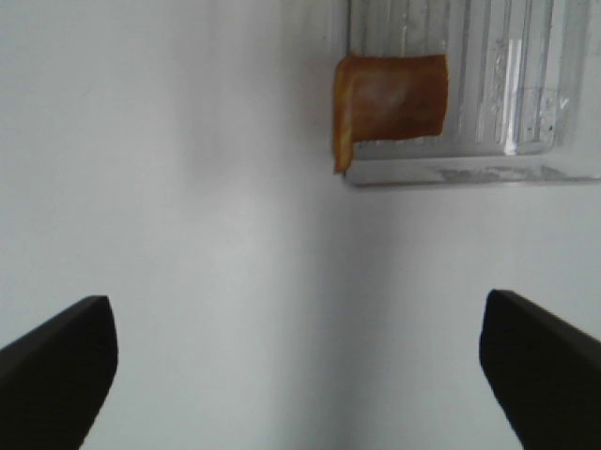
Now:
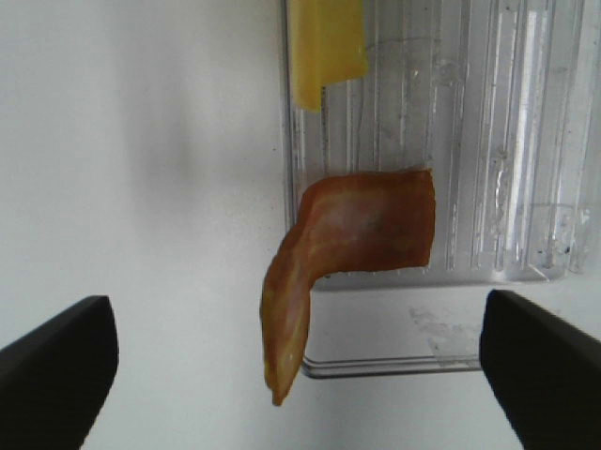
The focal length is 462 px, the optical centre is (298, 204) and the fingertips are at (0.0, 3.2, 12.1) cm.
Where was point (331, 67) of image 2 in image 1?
out of view
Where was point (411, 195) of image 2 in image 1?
[429, 75]
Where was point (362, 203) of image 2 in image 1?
[391, 83]
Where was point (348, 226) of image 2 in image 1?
[379, 101]
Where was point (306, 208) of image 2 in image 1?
[348, 76]
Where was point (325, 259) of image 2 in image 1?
[361, 124]
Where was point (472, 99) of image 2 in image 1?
out of view
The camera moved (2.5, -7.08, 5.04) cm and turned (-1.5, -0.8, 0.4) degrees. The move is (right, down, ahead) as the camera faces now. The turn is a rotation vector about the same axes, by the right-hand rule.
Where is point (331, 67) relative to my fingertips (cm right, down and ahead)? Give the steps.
Match in image 1: out of view, so can't triangulate
Estimated depth: about 17.0 cm
Right of the camera = (x - centre x) * depth / focal length = (331 - 298) * 17.0 / 462 = 1.2 cm
Down from the camera = (y - centre y) * depth / focal length = (67 - 204) * 17.0 / 462 = -5.0 cm
Offset = (right, down, depth) - fingertips = (1.2, -5.0, 17.0) - (0.0, 3.2, 12.1) = (1.2, -8.2, 4.9) cm
Between the fingers? no
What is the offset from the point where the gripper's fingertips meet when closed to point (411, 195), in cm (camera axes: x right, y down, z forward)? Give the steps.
Match in image 1: (429, 75)
Lens distortion: small
With the camera's turn undone = (429, 75) rotated by (1.5, 0.8, -0.4) degrees = (436, 60)
Shift in y = 60 - 195 = -135 px
Pixels from centre = 60 - 204 = -144 px
Depth = (focal length * move down - pixels from centre * move ahead) / shift = (462 * (-7.08) - (-144) * 5.04) / (-135) = (-3270.96 - (-725.76)) / (-135) = -2545.2 / (-135) = 18.9 cm
Right of the camera = (x - centre x) * depth / focal length = (411 - 298) * 18.9 / 462 = 4.6 cm
Down from the camera = (y - centre y) * depth / focal length = (195 - 204) * 18.9 / 462 = -0.4 cm
Offset = (right, down, depth) - fingertips = (4.6, -0.4, 18.9) - (0.0, 3.2, 12.1) = (4.6, -3.6, 6.8) cm
Between the fingers? no
